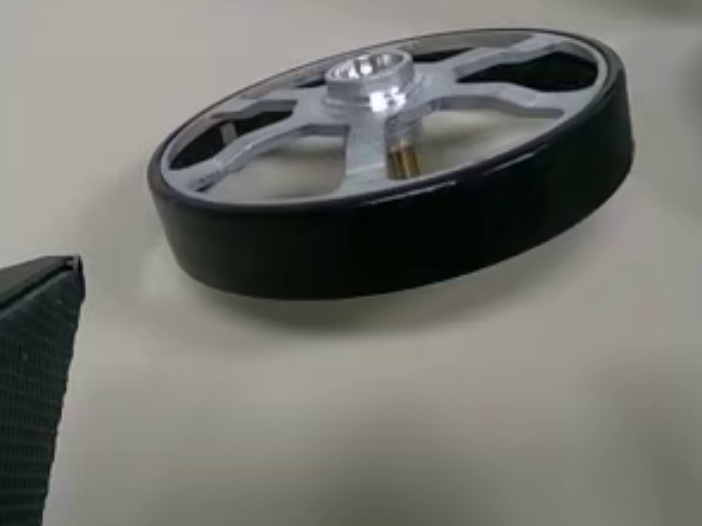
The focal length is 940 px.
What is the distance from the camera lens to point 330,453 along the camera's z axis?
5.52 inches

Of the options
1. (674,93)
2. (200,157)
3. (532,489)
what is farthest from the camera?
(674,93)

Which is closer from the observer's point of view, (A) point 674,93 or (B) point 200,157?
(B) point 200,157

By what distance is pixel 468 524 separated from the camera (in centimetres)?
13.0

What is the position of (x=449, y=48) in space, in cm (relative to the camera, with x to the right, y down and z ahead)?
(1.9, -4.2, 18.4)

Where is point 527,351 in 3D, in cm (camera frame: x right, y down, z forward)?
(2.8, 1.4, 15.3)

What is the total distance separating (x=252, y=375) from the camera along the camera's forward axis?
154mm

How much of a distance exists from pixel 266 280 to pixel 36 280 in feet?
0.169

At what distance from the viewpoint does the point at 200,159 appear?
176 mm

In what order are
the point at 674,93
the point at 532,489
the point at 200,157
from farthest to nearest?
the point at 674,93 > the point at 200,157 > the point at 532,489

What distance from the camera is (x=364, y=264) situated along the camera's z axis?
132mm

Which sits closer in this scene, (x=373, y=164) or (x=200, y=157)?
(x=373, y=164)

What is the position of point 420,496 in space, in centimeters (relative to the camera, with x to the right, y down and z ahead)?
(0.9, 3.3, 13.4)

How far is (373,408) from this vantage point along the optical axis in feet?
0.481

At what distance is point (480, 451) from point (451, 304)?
0.031 meters

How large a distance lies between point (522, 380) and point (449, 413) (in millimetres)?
13

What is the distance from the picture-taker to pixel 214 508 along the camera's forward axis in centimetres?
13.3

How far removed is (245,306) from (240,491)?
4.0 centimetres

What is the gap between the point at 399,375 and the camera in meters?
0.152

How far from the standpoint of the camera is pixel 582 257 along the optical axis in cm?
17.0

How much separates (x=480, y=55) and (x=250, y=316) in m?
0.063

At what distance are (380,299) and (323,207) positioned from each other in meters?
0.038
